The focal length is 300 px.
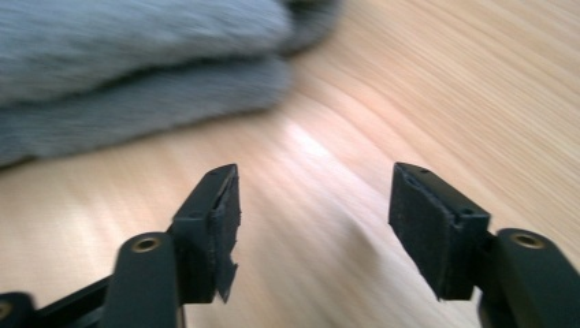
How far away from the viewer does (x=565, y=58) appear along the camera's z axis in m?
0.173

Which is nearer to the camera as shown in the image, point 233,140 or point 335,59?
point 233,140

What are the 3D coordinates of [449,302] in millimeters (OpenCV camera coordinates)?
(60, 52, 110)

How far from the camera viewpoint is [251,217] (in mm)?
122

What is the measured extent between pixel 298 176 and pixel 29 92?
10.4 cm

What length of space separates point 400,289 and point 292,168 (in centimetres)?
6.5

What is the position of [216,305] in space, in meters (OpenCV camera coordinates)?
(-0.026, 0.051, 0.107)

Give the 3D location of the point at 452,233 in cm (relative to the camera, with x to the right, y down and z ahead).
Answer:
(3.7, 1.5, 6.7)

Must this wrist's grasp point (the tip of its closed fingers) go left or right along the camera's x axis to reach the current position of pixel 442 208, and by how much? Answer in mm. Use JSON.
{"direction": "right", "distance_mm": 27}

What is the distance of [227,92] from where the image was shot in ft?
0.419

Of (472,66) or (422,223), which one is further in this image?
(472,66)

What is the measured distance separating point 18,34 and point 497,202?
0.188 meters

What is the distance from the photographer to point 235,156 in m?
0.135

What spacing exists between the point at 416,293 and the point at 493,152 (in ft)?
0.262

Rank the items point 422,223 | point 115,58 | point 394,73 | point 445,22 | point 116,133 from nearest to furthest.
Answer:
point 422,223 < point 115,58 < point 116,133 < point 394,73 < point 445,22

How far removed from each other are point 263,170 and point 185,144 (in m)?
0.038

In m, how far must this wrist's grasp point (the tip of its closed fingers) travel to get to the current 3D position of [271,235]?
0.027

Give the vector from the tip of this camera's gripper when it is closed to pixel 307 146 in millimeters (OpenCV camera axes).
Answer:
(0, -17, 26)

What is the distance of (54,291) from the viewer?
0.107m

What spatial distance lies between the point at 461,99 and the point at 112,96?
167 millimetres

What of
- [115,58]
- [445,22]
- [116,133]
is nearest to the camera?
[115,58]

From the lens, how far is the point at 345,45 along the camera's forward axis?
0.558 feet

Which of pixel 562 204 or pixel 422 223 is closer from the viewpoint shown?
pixel 422 223

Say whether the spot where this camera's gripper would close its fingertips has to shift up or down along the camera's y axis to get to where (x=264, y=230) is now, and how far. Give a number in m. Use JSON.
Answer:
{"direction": "down", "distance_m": 0.018}

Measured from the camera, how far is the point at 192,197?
0.075 metres

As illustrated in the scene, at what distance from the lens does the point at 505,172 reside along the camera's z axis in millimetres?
137

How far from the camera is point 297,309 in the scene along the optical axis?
0.107 m
